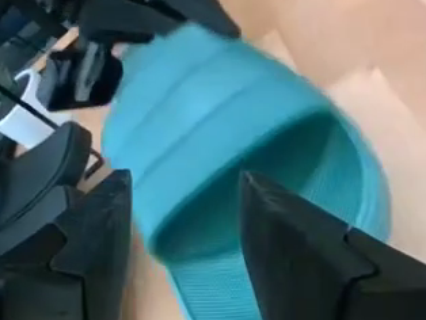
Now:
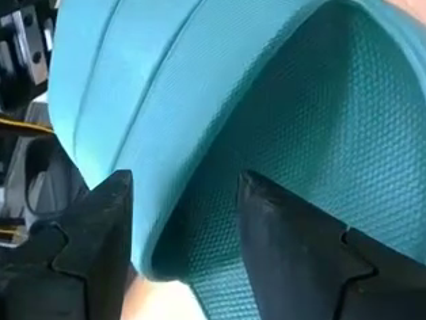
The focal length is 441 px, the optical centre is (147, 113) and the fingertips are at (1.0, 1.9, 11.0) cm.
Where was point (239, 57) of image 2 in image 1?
[254, 129]
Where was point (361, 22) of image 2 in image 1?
[338, 133]
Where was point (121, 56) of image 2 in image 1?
[178, 105]
